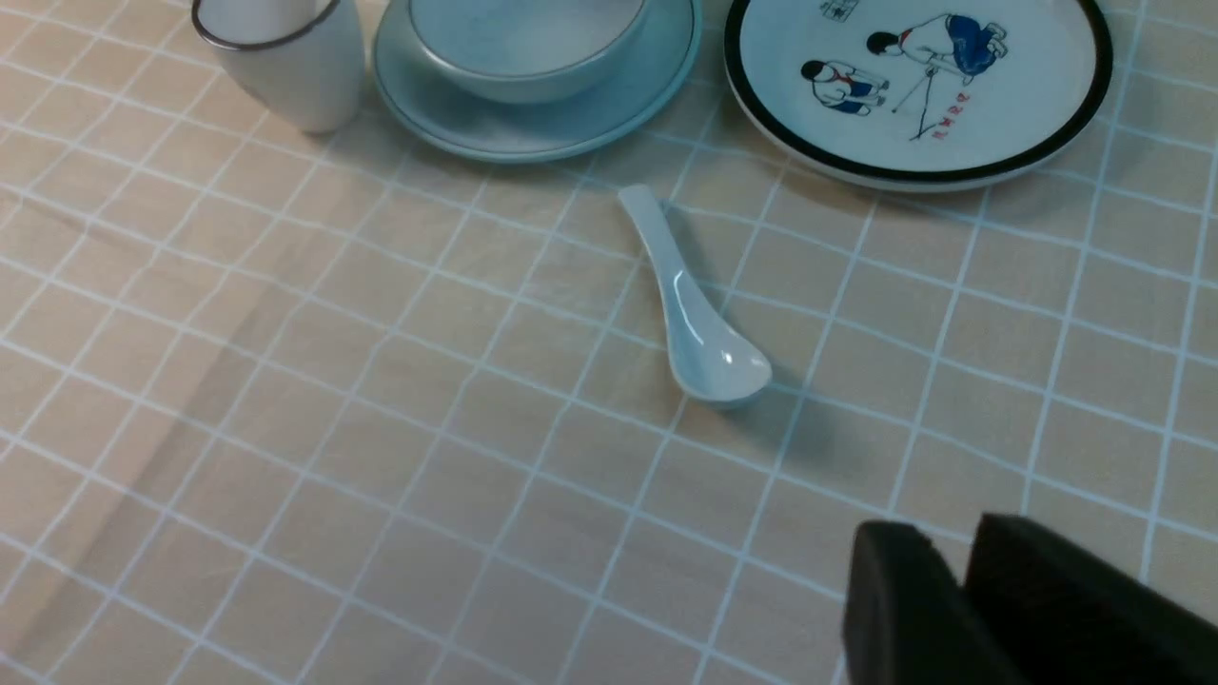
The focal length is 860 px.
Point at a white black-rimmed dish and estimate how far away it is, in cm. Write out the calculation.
Position in the image: (924, 96)
Edges: (736, 96), (1104, 96)
Span in pixels = 1104 - 736 = 368 px
Real span ~ 17.7 cm
Distance from the camera = focal length * real span / span in pixels = 860 * 17.7 / 368 = 41.4 cm
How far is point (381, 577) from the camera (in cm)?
36.6
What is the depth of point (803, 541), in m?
0.36
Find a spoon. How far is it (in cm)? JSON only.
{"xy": [720, 367], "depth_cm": 39.3}
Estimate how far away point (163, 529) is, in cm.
38.5
